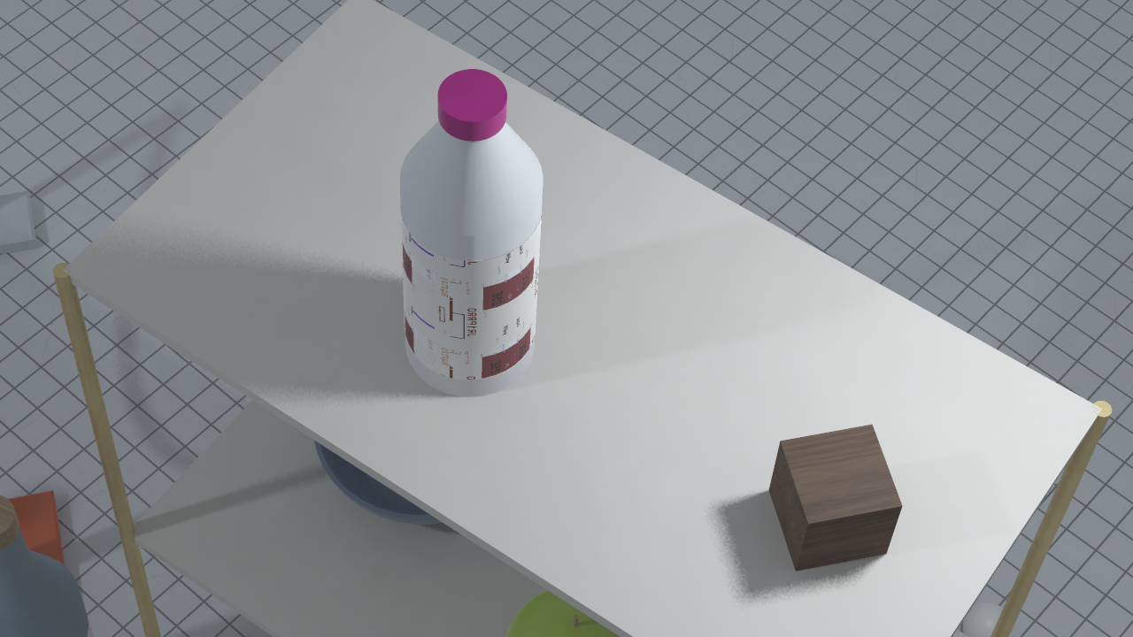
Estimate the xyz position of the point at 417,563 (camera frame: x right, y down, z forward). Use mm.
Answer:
(-91, 149, 1330)

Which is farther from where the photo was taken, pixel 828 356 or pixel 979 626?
pixel 979 626

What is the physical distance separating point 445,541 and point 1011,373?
0.397 meters

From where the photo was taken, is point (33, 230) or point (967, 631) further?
point (33, 230)

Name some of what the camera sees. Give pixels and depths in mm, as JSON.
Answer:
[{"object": "cube", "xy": [834, 497], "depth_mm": 1003}]

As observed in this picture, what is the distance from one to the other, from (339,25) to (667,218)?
0.726ft

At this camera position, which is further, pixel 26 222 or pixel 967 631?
pixel 26 222

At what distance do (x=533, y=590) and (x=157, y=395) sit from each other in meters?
0.509

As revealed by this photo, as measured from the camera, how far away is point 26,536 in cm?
162.6

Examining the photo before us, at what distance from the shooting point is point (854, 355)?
1104 millimetres

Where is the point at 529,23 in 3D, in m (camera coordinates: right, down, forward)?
(-0.033, -0.265, 1.962)

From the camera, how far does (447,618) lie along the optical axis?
131.0cm

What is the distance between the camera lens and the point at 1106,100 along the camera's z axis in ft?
6.358

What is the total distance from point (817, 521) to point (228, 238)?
1.131 feet

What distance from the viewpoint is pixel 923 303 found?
5.911ft

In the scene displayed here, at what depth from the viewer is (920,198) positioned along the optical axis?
1865mm

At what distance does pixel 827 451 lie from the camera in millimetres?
1017

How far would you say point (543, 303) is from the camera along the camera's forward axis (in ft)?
3.655
